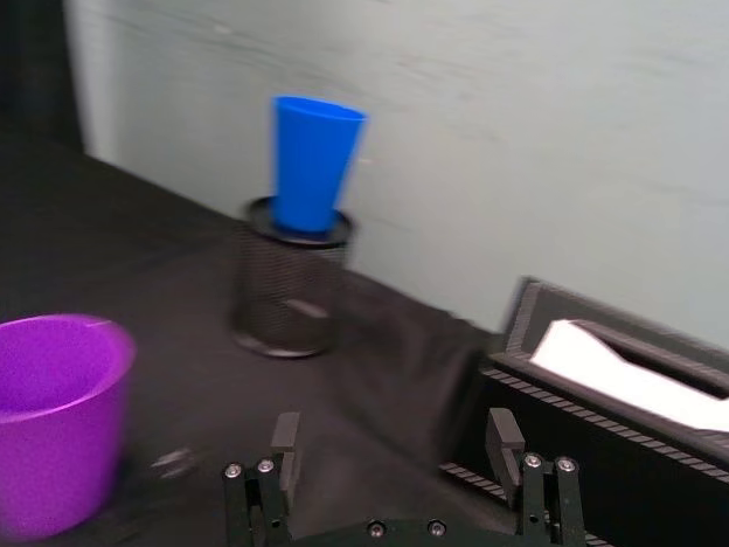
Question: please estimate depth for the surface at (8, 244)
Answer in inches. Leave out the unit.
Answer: 15.5

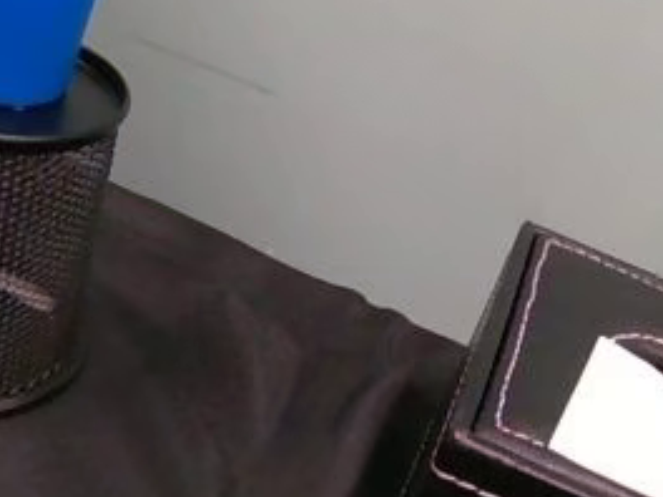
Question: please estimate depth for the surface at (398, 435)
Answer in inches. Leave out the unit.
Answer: 13.6

